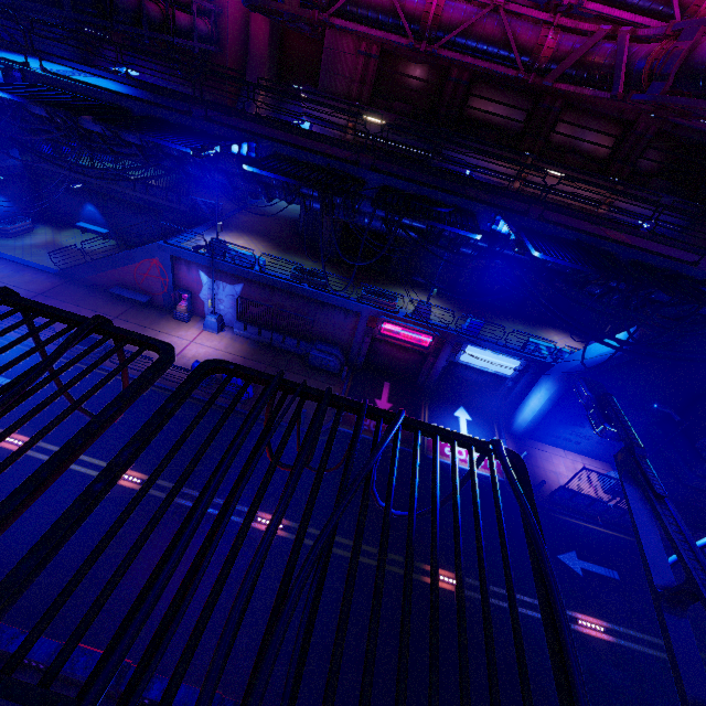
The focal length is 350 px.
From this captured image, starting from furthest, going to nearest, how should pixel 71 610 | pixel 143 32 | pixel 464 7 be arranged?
pixel 143 32 → pixel 464 7 → pixel 71 610

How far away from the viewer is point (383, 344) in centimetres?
2300

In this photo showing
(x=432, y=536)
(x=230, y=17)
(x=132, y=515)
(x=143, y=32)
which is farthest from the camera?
(x=230, y=17)

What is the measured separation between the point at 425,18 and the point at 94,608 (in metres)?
21.2

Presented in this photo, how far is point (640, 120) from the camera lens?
717 inches

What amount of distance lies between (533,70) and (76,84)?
17726 millimetres

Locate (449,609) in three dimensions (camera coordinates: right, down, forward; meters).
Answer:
(3.74, 9.93, 13.67)

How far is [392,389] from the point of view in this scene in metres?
22.9

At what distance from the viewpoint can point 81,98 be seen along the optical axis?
10.6 metres

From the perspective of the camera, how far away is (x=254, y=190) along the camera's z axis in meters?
13.8

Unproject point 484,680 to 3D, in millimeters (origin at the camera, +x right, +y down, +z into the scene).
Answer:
(4560, 11314, 12211)

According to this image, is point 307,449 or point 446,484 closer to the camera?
point 307,449

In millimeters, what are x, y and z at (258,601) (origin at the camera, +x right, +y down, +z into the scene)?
(-3334, 8792, 12477)

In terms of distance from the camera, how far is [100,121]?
29.5ft

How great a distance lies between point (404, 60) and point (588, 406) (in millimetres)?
22498

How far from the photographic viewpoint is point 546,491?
19.0 metres

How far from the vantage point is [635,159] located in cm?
1927

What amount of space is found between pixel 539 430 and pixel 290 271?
17.7 m

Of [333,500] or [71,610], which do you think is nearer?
[71,610]

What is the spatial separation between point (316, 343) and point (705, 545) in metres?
20.1

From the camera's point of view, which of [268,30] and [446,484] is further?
[268,30]

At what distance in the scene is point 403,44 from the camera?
16453 mm

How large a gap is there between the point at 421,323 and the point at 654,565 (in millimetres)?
18539
